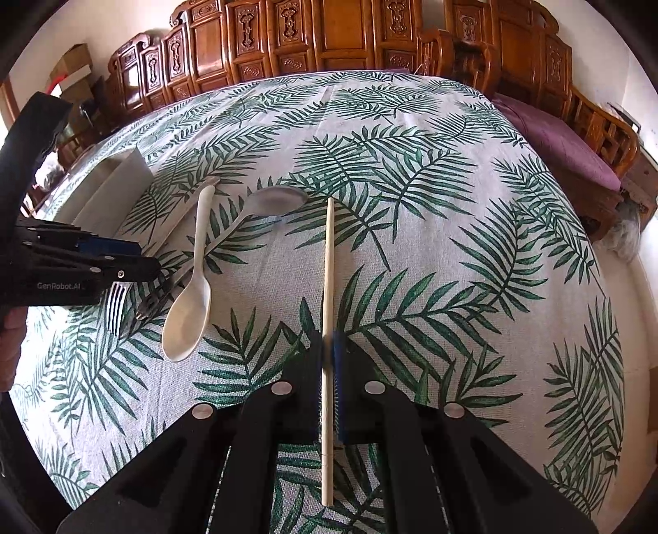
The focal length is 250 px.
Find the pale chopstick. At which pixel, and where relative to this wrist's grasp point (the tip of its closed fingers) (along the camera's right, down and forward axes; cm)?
(327,288), offset (-0.1, -3.0, 1.2)

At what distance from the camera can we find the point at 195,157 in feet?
0.850

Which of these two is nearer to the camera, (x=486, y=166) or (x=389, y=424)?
(x=389, y=424)

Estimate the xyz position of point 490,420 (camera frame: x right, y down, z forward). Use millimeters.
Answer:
(83, 74, 95)

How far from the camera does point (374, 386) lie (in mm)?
81

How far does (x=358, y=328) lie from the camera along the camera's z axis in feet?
0.430

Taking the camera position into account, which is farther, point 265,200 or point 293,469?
point 265,200

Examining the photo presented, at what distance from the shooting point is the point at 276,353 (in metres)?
0.127

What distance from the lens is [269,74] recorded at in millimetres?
905

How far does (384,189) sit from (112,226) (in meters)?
0.282

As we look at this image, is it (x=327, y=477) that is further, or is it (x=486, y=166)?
(x=486, y=166)

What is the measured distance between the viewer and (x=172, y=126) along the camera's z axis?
0.375 metres

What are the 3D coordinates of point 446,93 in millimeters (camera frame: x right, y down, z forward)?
(219, -338, 336)

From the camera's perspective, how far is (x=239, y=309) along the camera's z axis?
0.144 m

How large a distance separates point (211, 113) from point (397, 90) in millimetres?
338

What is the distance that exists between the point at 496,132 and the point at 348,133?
218 mm

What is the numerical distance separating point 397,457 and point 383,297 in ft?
0.316

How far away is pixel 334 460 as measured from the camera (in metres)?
0.096
